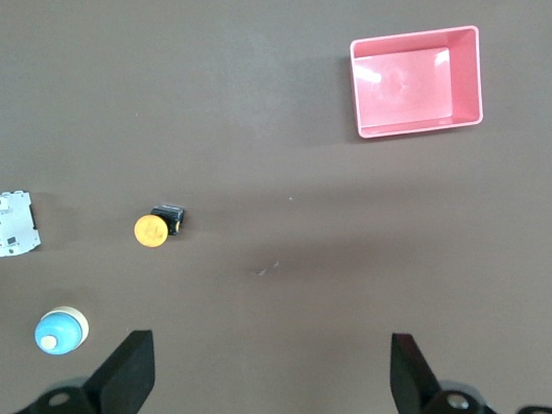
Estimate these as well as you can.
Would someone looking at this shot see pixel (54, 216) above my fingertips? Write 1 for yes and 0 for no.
1
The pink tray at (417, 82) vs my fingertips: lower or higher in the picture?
Higher
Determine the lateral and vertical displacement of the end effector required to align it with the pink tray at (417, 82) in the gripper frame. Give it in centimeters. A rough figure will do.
16 centimeters to the right, then 16 centimeters up
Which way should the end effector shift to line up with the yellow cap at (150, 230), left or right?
Left
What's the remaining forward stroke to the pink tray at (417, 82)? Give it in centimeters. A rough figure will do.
38 centimeters
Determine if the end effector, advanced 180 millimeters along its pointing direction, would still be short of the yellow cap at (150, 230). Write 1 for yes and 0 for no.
1
